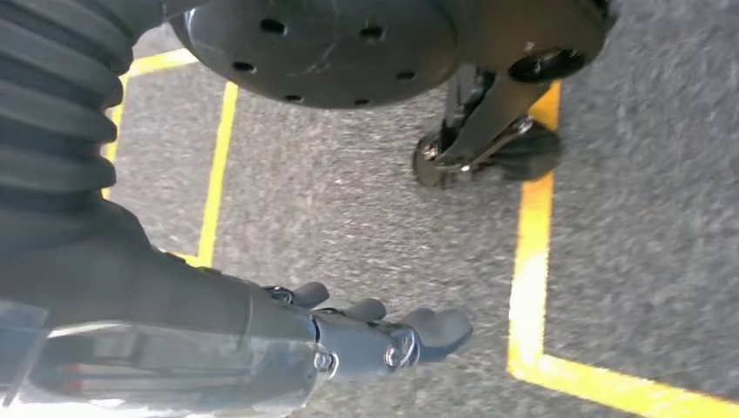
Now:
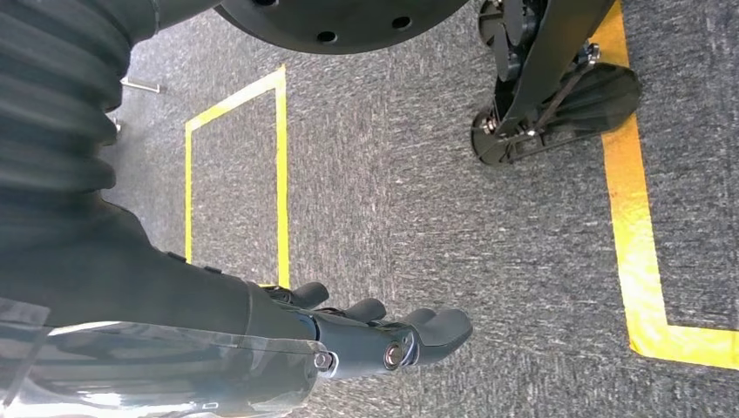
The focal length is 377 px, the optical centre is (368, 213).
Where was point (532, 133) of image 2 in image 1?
[466, 169]
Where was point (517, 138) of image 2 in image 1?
[453, 168]
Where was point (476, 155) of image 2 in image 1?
[414, 174]
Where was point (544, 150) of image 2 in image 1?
[474, 184]
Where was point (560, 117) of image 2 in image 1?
[493, 159]
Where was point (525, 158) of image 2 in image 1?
[456, 188]
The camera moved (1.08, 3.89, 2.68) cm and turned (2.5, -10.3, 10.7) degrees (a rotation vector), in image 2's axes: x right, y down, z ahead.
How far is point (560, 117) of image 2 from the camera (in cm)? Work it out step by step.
In image 1: (493, 159)
Lens distortion: small
Without the rotation = (493, 159) rotated by (-2.5, 10.3, -10.7) degrees = (560, 142)
Shift in y = 142 - 117 = 25 px
Pixels from centre = 142 - 213 = -71 px
Depth = (focal length * move down - pixels from centre * move ahead) / shift = (377 * 3.89 - (-71) * 2.68) / 25 = (1466.53 - (-190.28)) / 25 = 1656.81 / 25 = 66.3 cm
